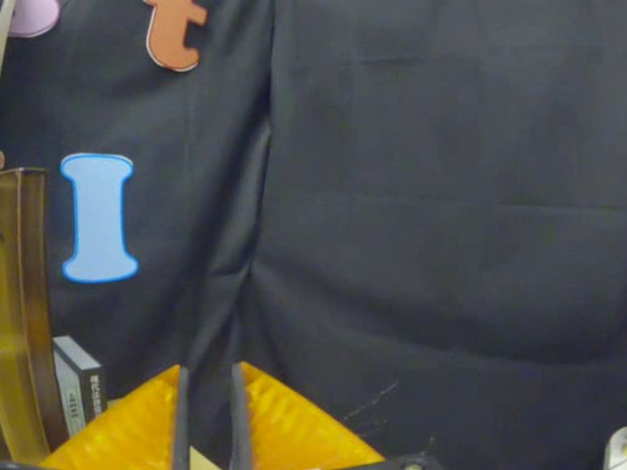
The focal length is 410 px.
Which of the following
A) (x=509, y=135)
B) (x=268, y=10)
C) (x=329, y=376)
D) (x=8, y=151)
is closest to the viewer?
(x=8, y=151)

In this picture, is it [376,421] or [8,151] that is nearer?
[8,151]

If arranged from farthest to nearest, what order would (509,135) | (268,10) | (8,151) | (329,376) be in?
(268,10) → (329,376) → (509,135) → (8,151)

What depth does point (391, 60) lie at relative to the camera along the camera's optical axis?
849 millimetres

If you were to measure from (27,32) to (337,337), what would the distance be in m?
1.00

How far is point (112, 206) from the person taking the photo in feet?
2.43

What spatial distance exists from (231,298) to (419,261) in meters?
0.49

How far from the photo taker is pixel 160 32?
80.5cm

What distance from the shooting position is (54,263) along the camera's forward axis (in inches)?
25.91

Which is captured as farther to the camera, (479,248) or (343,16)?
(343,16)

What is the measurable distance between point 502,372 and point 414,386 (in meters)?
0.18

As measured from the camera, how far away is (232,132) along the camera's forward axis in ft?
3.12

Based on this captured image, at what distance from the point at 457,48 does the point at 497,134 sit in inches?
9.37

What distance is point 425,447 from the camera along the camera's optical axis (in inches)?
28.31

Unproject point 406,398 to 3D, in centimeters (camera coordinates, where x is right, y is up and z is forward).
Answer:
(21.3, -37.9, 75.8)

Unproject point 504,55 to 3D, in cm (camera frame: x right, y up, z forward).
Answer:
(43.3, 39.9, 70.0)

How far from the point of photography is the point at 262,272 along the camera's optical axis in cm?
100.4

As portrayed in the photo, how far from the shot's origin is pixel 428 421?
2.378ft

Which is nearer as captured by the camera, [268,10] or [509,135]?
[509,135]

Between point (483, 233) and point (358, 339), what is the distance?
35.4 centimetres

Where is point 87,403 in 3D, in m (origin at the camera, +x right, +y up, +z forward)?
(-0.311, -0.298, 0.477)

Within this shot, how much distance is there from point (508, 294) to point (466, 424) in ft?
0.98

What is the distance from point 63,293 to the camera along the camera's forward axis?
0.68 metres
